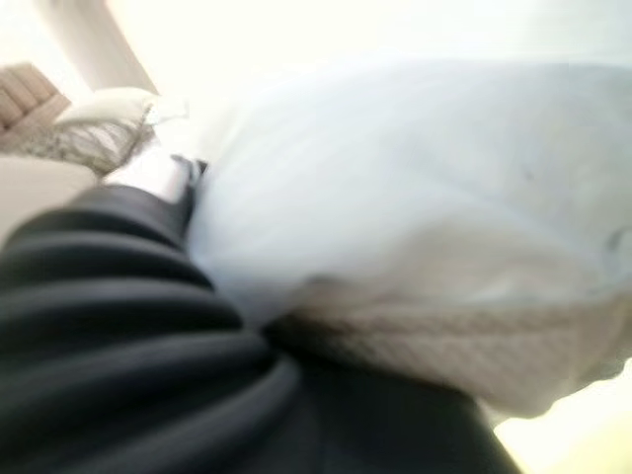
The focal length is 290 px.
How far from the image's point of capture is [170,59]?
2.365 metres

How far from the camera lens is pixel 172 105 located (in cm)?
116.5

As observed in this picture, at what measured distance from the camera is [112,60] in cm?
212.3

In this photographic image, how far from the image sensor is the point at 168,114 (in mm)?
1118

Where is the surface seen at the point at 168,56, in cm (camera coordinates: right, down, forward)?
(-97.3, -145.6, 234.2)

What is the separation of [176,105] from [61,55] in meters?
1.367

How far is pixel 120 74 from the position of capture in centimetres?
219.8

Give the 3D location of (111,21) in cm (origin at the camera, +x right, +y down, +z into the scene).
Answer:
(-126.6, -154.1, 205.7)

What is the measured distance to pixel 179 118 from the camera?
3.409 ft

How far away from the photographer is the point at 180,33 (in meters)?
2.254

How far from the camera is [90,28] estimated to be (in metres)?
1.950

